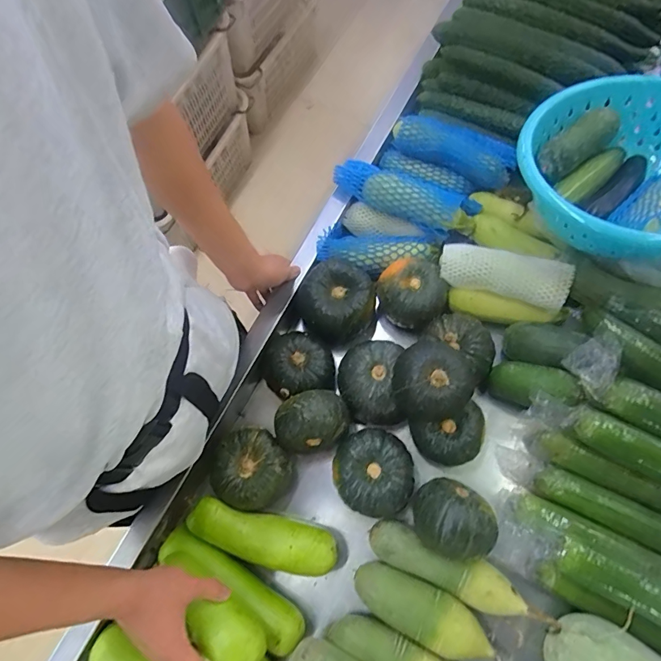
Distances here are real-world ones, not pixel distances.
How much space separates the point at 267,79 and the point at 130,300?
5.181 feet

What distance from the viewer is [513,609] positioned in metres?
0.51

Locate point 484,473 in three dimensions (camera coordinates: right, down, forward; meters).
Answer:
(0.229, 0.212, 0.633)

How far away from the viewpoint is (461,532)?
0.51 m

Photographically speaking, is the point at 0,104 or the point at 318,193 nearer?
the point at 0,104

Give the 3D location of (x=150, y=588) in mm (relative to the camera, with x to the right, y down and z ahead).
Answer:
(-192, 275, 454)

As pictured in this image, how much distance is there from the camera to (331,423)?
582 mm

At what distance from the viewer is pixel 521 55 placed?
0.72 metres

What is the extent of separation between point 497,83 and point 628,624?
2.624ft

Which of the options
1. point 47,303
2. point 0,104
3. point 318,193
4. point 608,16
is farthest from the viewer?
point 318,193

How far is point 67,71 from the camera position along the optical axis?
0.808 feet

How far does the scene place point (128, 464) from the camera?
1.384ft

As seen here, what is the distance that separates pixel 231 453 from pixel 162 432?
0.545ft

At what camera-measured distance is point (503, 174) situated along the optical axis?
0.71 metres

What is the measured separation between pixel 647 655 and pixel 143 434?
1.925 feet

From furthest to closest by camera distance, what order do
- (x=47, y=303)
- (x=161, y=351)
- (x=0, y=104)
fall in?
(x=161, y=351) → (x=47, y=303) → (x=0, y=104)

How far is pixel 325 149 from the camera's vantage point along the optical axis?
1788mm

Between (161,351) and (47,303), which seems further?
(161,351)

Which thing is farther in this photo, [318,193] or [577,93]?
[318,193]

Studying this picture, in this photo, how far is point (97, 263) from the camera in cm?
29.2

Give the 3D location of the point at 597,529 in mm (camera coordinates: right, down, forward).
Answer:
(341, 254, 546)

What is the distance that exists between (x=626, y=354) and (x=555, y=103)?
395 millimetres

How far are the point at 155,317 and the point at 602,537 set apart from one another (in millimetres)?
594
